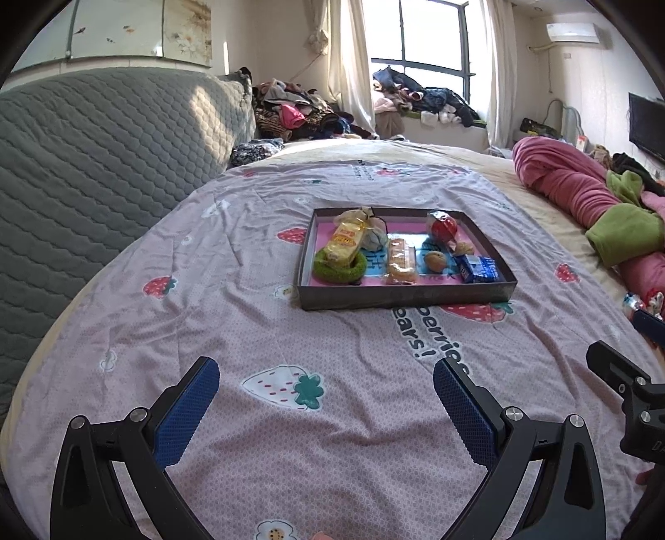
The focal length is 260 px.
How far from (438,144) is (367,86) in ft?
3.34

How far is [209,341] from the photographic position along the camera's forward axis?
26.3cm

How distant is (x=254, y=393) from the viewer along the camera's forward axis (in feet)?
0.72

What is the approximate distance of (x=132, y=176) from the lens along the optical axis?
1.695 ft

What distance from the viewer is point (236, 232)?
47.5 cm

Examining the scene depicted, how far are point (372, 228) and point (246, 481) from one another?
377mm

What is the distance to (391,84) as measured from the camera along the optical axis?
6.905 ft

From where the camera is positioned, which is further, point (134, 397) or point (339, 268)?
point (339, 268)

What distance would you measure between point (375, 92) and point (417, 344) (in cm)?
286.5

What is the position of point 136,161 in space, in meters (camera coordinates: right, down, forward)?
(-0.555, -0.357, 0.522)

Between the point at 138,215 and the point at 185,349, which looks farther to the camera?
the point at 138,215

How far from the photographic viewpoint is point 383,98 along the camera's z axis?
2103 millimetres

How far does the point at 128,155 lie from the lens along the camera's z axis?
0.49 m

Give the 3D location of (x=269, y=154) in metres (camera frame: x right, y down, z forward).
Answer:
(-0.300, -0.657, 1.155)

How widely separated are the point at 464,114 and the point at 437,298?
2.98 meters

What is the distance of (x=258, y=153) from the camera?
1.11 m

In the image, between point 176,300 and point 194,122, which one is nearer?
point 176,300
